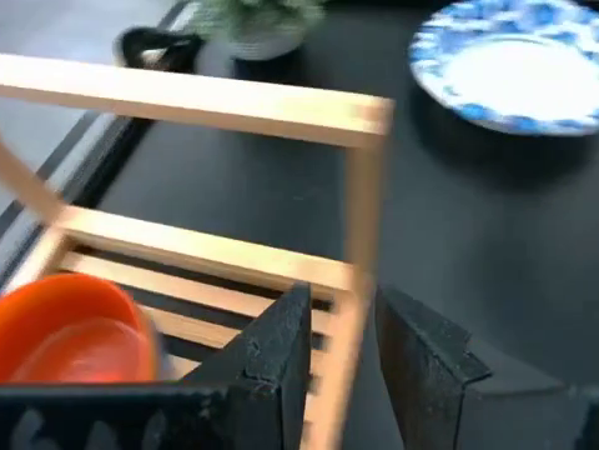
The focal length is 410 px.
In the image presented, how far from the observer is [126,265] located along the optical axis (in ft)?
1.040

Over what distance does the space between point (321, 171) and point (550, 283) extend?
0.199 m

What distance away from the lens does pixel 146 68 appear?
1.505ft

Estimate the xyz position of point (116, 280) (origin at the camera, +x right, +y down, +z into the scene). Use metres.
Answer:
(-0.141, 0.043, 0.312)

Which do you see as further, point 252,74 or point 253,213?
point 252,74

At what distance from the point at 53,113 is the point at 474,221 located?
6.597ft

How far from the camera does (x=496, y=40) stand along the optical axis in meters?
0.418

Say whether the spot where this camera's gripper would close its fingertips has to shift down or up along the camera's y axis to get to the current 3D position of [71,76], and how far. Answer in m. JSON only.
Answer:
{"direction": "up", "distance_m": 0.084}

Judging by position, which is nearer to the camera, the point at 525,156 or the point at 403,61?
the point at 525,156

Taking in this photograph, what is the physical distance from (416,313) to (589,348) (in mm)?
245

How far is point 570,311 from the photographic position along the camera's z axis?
0.270 meters

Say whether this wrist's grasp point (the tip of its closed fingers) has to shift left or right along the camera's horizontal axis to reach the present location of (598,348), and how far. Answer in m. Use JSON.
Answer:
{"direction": "right", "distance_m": 0.182}

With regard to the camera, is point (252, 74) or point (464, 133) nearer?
point (464, 133)

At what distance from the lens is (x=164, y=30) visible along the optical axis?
1.528 feet

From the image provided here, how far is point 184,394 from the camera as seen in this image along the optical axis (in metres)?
0.035

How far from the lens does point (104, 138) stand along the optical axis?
0.387 m

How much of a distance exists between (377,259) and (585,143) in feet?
0.719

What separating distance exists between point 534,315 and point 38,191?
362 millimetres

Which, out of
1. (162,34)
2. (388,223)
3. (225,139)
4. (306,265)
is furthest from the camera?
(162,34)

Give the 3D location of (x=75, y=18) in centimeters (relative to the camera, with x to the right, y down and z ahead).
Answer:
(-137.9, -127.2, 250.2)

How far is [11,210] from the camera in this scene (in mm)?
1529

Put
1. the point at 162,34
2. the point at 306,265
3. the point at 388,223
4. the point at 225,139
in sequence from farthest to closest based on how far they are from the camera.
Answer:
the point at 162,34, the point at 225,139, the point at 388,223, the point at 306,265

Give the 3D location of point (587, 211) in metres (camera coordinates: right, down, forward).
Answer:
(0.226, -0.010, 0.311)

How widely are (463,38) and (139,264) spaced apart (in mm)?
380

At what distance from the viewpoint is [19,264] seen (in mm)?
314

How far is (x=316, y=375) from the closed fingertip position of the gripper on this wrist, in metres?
0.165

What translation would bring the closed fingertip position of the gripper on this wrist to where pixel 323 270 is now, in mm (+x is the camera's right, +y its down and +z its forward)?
(4, 10, 162)
